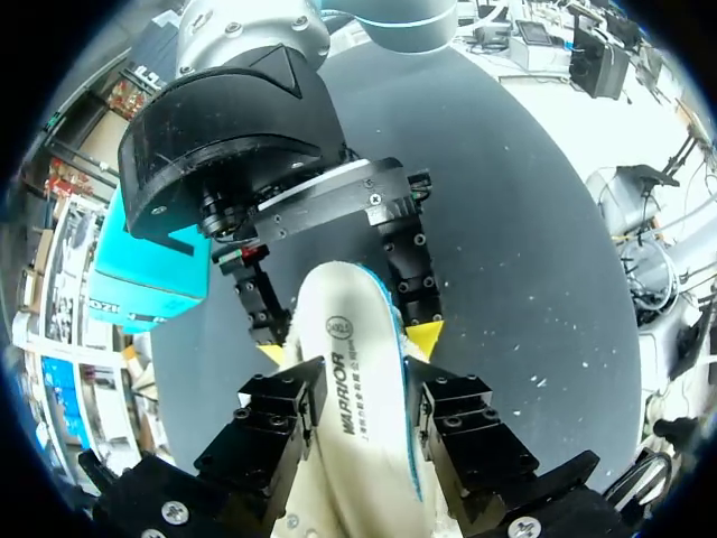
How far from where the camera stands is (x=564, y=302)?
119mm

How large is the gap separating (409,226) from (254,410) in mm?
97

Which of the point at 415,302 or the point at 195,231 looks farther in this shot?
the point at 195,231

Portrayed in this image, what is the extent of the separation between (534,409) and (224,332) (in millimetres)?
279

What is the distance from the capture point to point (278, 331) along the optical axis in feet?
0.461

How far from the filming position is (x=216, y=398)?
0.645 feet

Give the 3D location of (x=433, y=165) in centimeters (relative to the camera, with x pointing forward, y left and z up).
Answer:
(17.4, -5.6, 9.0)

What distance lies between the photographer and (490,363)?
12.9 cm

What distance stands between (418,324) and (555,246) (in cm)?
12.0

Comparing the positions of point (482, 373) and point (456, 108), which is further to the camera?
point (456, 108)

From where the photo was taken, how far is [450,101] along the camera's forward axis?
0.610 feet

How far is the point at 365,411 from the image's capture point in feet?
0.337

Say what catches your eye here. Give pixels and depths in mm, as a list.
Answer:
- insole (359, 337): 111 mm

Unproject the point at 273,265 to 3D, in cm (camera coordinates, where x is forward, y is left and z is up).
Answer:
(20.1, 8.1, 0.9)

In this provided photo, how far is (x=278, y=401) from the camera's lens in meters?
0.071

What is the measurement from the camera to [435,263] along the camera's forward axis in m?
0.156

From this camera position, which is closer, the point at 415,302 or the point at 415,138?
the point at 415,302

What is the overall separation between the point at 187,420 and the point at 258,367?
19.1cm
